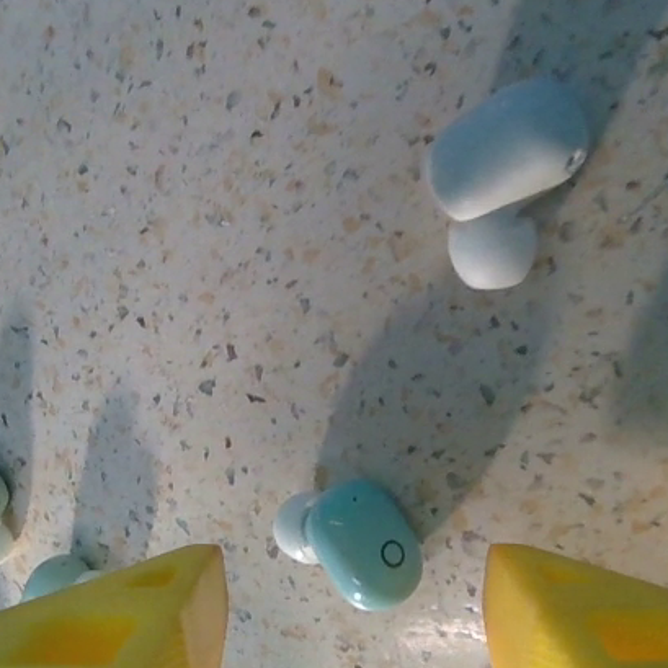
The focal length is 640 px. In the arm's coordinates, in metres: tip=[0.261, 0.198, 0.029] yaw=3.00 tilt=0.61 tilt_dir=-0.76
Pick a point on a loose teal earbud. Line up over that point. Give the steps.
Loose teal earbud: at (368, 544)
Where the gripper would land: (387, 551)
Error right in the image ≈ -0.003 m
Error up in the image ≈ 0.001 m
Image right, in the arm's axes = (cos(yaw), sin(yaw)) = (cos(3.00), sin(3.00)) = (-0.990, 0.141)
Image up, in the arm's axes = (-sin(yaw), cos(yaw)) = (-0.141, -0.990)
Move = error right × image right + error up × image up = -0.003 × (-0.990, 0.141) + 0.001 × (-0.141, -0.990) = (0.003, -0.001) m
Target = tip + move = (0.261, 0.198) + (0.003, -0.001) = (0.264, 0.197) m
Length of the move = √(0.003² + (-0.001)²) = 0.003 m
Already lined up (within 0.02 m)? 0.003 < 0.02, so yes
